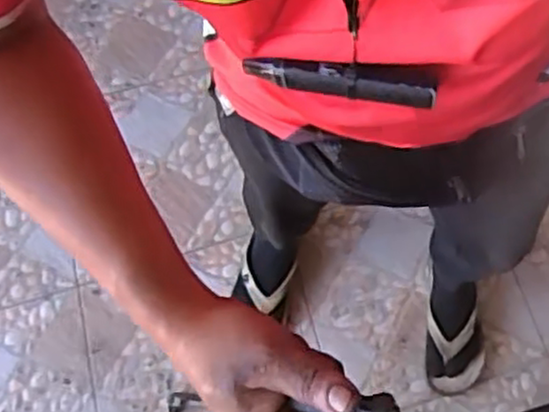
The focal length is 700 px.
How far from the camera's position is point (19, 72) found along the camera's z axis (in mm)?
459

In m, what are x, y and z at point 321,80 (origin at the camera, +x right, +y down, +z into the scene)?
(0.029, -0.076, 0.418)

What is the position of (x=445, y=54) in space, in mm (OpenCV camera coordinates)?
(98, -87, 389)

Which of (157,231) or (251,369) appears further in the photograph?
(157,231)

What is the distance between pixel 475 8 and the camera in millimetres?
370

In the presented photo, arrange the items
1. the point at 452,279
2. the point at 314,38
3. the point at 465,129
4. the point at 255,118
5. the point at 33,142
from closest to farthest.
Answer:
the point at 314,38, the point at 33,142, the point at 465,129, the point at 255,118, the point at 452,279

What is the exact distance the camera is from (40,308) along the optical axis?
1502mm

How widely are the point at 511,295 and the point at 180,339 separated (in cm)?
108.2

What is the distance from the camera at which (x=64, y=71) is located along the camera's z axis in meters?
0.478

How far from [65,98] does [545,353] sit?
114.1 centimetres

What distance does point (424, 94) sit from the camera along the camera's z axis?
407mm

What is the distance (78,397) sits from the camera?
1432 mm

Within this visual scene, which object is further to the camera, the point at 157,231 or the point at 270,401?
the point at 157,231

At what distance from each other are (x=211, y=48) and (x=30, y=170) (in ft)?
0.835

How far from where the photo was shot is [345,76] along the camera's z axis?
40.8 cm

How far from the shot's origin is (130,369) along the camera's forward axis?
56.41 inches

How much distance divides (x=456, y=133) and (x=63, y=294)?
1.141m

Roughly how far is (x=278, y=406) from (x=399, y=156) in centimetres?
23.8

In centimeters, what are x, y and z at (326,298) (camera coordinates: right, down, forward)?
(11.1, 18.2, 144.3)

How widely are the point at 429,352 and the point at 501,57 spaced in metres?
1.035

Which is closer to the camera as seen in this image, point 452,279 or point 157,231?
point 157,231

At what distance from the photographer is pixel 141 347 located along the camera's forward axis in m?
1.447

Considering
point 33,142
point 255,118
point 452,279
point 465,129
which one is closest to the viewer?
point 33,142
